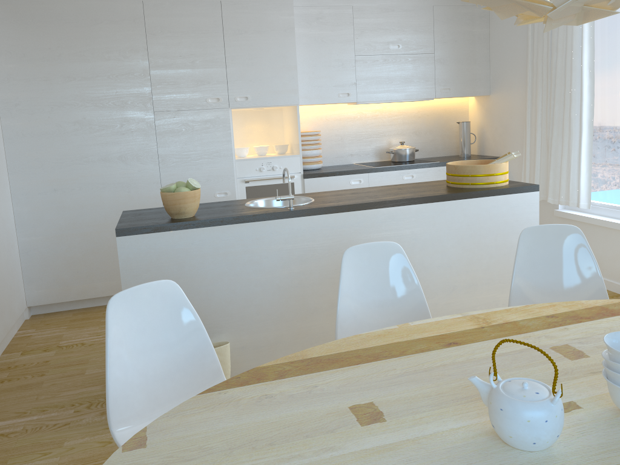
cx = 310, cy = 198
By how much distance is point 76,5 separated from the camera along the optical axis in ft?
13.2

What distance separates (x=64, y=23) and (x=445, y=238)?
3.18 metres

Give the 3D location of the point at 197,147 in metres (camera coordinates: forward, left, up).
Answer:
(4.39, 0.92, 0.42)

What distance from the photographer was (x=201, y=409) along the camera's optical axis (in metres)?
1.31

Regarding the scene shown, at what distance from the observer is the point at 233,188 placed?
452cm

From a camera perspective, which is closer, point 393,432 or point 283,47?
point 393,432

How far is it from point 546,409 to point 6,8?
430cm

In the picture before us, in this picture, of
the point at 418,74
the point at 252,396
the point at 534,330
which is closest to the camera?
the point at 252,396

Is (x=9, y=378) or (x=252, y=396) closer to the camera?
(x=252, y=396)

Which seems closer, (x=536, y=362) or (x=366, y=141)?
(x=536, y=362)

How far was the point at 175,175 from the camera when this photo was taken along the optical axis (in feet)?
14.3

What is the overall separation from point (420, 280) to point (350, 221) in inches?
22.0

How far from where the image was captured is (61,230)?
419 cm

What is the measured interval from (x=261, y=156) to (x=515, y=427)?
151 inches

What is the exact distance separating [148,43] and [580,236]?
337cm

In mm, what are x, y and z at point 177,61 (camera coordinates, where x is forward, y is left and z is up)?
(4268, 1058, 1093)

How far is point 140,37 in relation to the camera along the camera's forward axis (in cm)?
417

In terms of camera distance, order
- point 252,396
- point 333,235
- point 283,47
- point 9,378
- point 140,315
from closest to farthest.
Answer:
point 252,396 < point 140,315 < point 333,235 < point 9,378 < point 283,47

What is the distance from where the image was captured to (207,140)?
441 cm

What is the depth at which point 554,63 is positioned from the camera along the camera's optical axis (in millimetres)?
4278

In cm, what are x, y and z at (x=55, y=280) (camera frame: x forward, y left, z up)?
(422, 201, -64)

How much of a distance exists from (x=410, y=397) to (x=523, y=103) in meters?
4.12

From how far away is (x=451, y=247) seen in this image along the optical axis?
309cm
